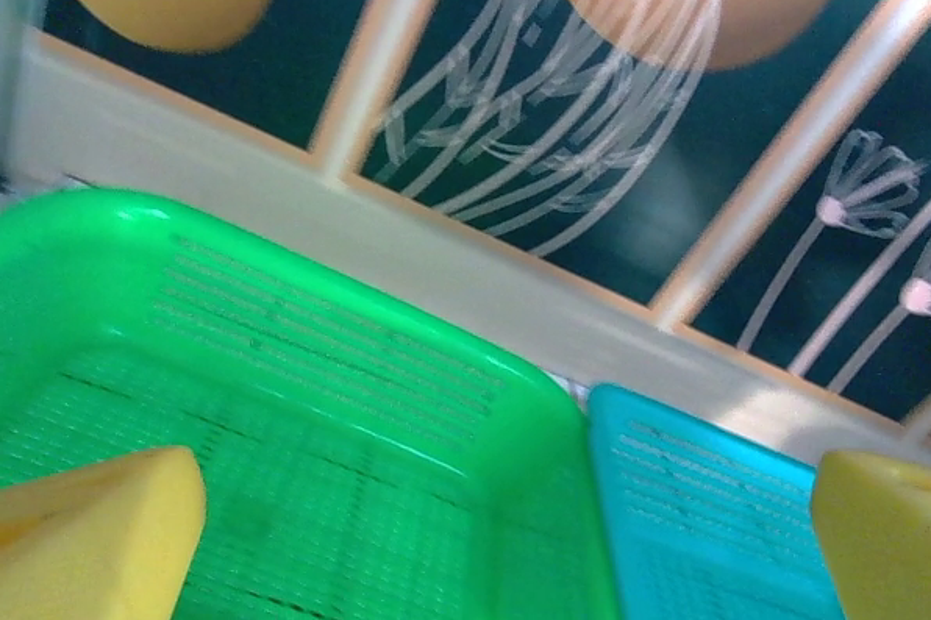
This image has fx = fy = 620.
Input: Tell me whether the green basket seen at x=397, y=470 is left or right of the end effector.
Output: left
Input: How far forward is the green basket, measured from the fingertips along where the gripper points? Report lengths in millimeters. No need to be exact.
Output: 250
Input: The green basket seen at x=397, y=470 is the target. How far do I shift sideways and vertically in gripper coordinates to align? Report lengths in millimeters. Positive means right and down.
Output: -73, 255
